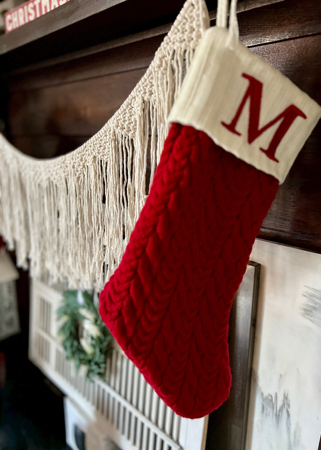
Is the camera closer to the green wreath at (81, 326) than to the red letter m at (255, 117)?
no

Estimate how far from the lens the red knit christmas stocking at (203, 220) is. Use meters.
0.487

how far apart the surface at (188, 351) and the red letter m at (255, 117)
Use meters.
0.306

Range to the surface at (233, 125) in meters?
0.453

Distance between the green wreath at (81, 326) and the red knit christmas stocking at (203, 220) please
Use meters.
0.813

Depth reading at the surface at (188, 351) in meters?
0.534

